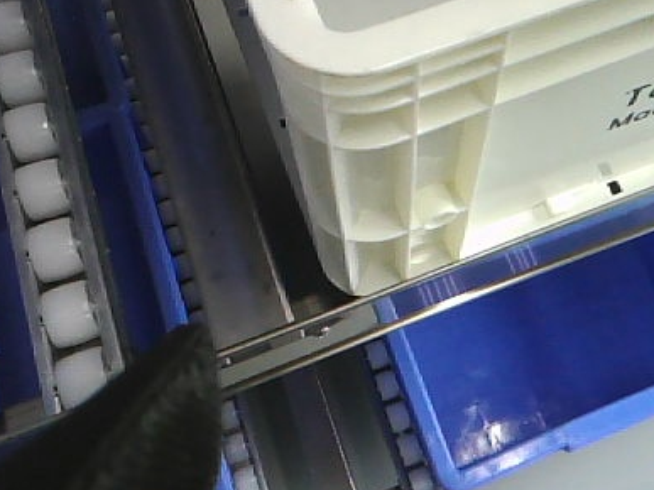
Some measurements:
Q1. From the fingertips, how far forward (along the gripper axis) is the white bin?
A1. about 13.0 centimeters

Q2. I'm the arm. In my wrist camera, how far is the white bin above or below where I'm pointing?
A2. up by 2.7 centimeters

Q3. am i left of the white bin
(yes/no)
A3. yes

